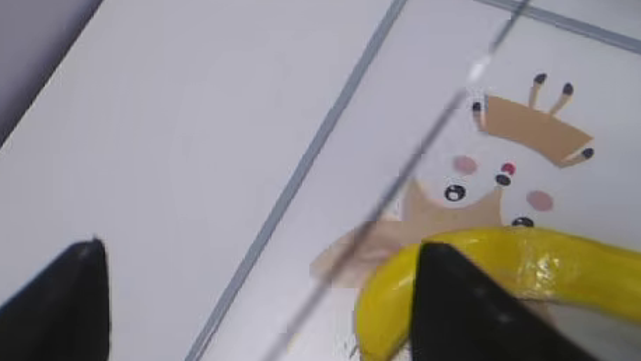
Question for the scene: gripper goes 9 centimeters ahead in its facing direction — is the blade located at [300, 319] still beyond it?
yep

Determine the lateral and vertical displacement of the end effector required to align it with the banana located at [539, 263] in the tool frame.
Move 13.8 centimeters right and 11.2 centimeters down.

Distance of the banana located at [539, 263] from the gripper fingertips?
About 25.6 centimeters from the banana located at [539, 263].

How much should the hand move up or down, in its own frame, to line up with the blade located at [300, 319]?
Go 17.5 centimeters down.

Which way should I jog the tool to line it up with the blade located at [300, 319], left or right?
Right for the blade located at [300, 319].

